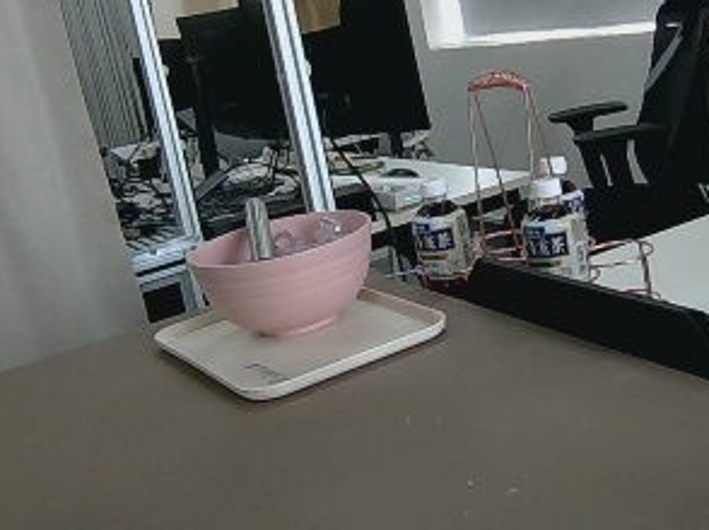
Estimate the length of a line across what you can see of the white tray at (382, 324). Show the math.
Real size: about 27.0 cm
Opposite edges: (188, 363), (443, 324)
Size in pixels = sqrt((443 - 188)^2 + (363 - 324)^2) = 258 px
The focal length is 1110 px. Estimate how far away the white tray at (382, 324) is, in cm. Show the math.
Depth = focal length * real size / size in pixels = 1110 * 27.0 / 258 = 116.2 cm
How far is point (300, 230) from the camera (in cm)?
128.1
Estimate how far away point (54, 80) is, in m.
1.849
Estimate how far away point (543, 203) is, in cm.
115.7
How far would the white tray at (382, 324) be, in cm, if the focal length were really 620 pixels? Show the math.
Depth = focal length * real size / size in pixels = 620 * 27.0 / 258 = 64.9 cm
